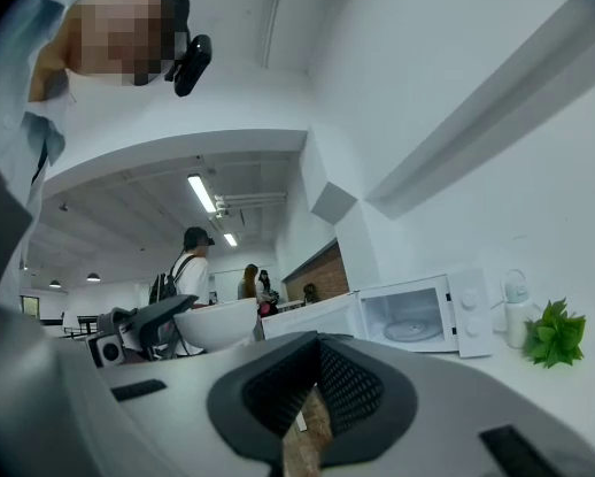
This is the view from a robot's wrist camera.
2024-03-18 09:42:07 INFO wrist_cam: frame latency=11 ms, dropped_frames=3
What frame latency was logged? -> The logged frame latency was 11 ms.
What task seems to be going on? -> A robot or hand-held gripper seems to be handling a white bowl near a microwave.
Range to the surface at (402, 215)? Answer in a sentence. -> The surface at (402, 215) is at a depth of 80.1 centimetres.
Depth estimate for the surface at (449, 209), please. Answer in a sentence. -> Relative to the camera, the surface at (449, 209) sits at a depth of 53.9 centimetres.
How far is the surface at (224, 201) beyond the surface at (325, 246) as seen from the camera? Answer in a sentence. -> The surface at (224, 201) is farther from the camera than the surface at (325, 246) by 131.0 centimetres.
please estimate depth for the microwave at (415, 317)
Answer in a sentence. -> In camera coordinates, the microwave at (415, 317) has a depth of 60.3 centimetres.
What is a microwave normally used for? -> It is normally used for heating food and drinks.
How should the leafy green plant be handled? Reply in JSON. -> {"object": "green plant", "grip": "gentle", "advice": "Hold it low near the base and avoid crushing the leaves."}
